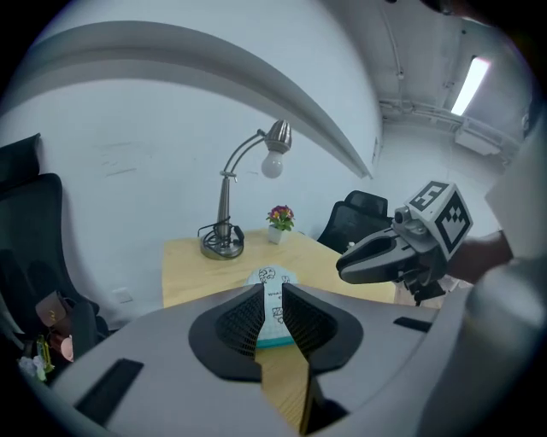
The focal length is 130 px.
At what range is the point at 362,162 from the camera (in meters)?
1.678

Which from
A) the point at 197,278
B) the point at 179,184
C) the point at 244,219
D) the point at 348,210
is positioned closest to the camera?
the point at 197,278

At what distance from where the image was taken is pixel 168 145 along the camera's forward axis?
38.9 centimetres

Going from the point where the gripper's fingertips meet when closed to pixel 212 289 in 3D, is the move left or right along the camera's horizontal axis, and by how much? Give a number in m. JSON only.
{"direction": "left", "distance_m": 0.148}

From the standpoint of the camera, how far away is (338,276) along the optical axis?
37.6 centimetres

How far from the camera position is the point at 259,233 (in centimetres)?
60.0

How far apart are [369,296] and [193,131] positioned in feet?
2.856

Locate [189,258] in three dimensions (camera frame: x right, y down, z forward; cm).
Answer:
(-25.3, 11.7, 34.3)

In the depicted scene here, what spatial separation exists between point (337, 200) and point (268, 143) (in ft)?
5.757

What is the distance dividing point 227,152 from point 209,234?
408 millimetres

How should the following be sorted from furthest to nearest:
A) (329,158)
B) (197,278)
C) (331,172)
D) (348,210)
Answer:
(331,172) → (329,158) → (348,210) → (197,278)

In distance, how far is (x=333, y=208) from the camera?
1117mm

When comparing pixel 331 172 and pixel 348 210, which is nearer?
pixel 348 210

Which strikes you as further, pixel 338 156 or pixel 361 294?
pixel 338 156

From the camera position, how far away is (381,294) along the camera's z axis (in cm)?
29.8

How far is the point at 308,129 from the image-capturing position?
0.870 m

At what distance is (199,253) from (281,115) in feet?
2.836

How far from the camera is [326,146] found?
3.646ft

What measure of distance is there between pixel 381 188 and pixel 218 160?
11.842 feet

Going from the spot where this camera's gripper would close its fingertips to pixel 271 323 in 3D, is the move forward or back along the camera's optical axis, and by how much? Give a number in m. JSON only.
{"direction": "forward", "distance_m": 0.082}

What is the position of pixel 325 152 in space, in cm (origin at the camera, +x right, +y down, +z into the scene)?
(51.4, -66.3, 113.4)

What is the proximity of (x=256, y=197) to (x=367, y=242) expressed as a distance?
2.235 feet

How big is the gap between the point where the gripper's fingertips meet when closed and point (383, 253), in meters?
0.139

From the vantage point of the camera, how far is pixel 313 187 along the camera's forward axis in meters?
1.183

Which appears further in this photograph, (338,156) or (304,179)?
(338,156)

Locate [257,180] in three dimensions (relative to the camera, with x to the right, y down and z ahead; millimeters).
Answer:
(-91, -234, 749)

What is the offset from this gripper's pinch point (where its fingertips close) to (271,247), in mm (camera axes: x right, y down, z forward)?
(-14, 58, 384)
